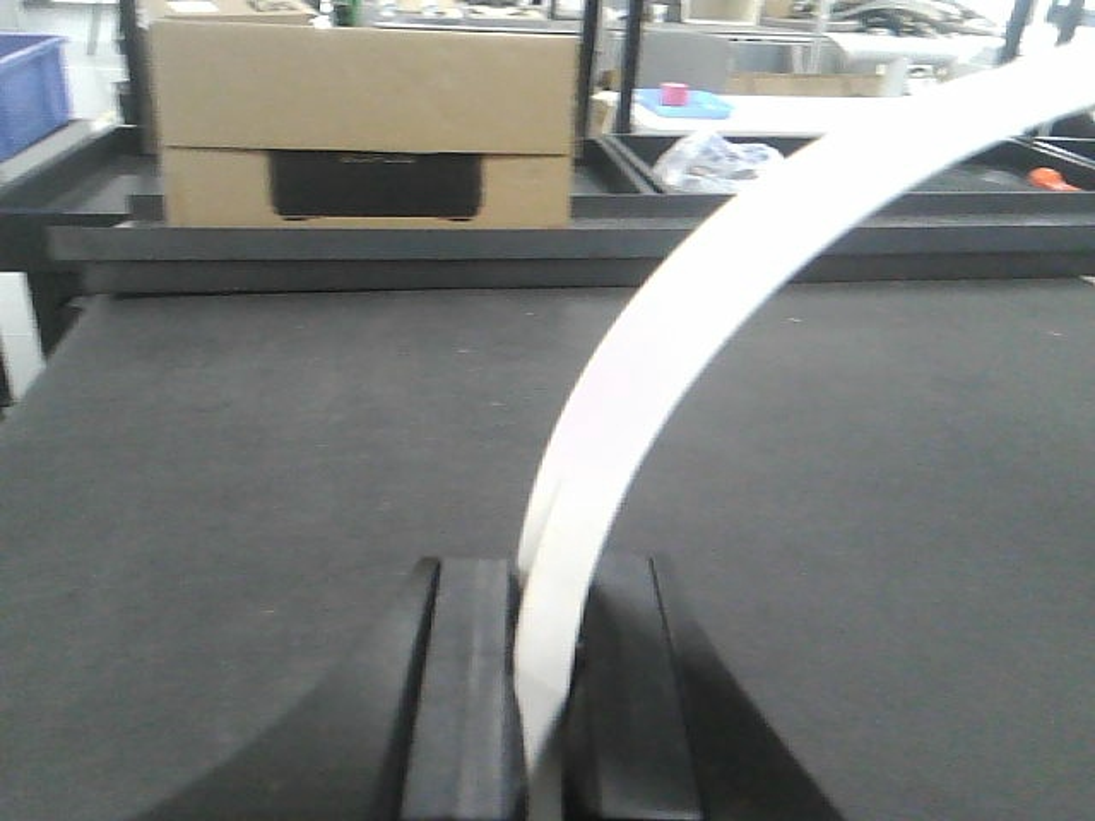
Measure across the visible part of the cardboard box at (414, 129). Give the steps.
Actual span ≈ 44.4 cm
Opposite edges: (159, 123), (571, 134)
Apparent span = √((571 - 159)² + (134 - 123)²) = 412 px
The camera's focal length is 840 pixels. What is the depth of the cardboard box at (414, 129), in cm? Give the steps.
Distance from the camera = focal length · actual span / apparent span = 840 · 44.4 / 412 = 90.5 cm
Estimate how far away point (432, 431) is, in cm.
74.7
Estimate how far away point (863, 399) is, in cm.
84.2
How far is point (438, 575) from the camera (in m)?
0.107
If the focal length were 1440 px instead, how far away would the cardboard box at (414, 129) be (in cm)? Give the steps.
Distance from the camera = focal length · actual span / apparent span = 1440 · 44.4 / 412 = 155.2 cm
